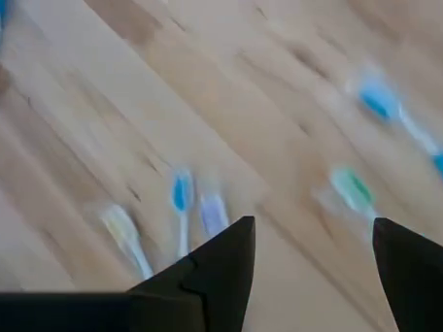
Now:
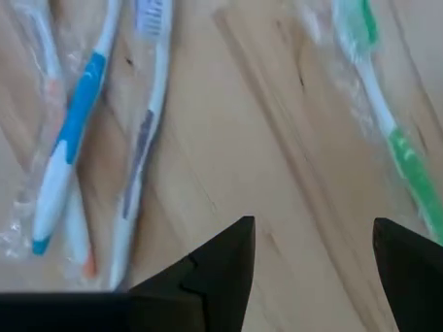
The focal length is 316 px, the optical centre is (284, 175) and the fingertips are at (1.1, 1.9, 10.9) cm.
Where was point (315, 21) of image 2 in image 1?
[327, 197]
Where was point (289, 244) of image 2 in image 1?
out of view
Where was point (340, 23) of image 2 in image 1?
[345, 194]
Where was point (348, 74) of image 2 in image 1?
[361, 222]
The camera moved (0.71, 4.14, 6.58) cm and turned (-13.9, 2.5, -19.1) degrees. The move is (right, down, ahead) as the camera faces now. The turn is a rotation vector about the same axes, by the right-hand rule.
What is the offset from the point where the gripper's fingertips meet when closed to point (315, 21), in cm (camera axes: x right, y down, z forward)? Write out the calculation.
In image 1: (327, 197)
Lens distortion: small
Corrected for the turn = (327, 197) rotated by (13.9, -2.5, 19.1) degrees = (317, 132)
Shift in y = 132 - 21 = 111 px
Pixels from centre = 132 - 175 = -43 px
Depth = (focal length · move down - pixels from centre · move ahead) / shift = (316 · 4.14 - (-43) · 6.58) / 111 = (1308.24 - (-282.94)) / 111 = 1591.18 / 111 = 14.3 cm
Right of the camera = (x - centre x) · depth / focal length = (315 - 284) · 14.3 / 316 = 1.4 cm
Down from the camera = (y - centre y) · depth / focal length = (21 - 175) · 14.3 / 316 = -7.0 cm
From the fingertips = (right, down, depth) - fingertips = (1.4, -7.0, 14.3) - (1.1, 1.9, 10.9) = (0.3, -8.9, 3.4) cm
Between the fingers? no
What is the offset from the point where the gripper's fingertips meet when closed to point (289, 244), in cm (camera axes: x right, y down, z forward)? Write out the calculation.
In image 1: out of view, so can't triangulate
Estimated depth ≈ 16.5 cm
Right of the camera = (x - centre x) · depth / focal length = (289 - 284) · 16.5 / 316 = 0.3 cm
Down from the camera = (y - centre y) · depth / focal length = (244 - 175) · 16.5 / 316 = 3.6 cm
From the fingertips = (right, down, depth) - fingertips = (0.3, 3.6, 16.5) - (1.1, 1.9, 10.9) = (-0.8, 1.7, 5.6) cm
Between the fingers? no
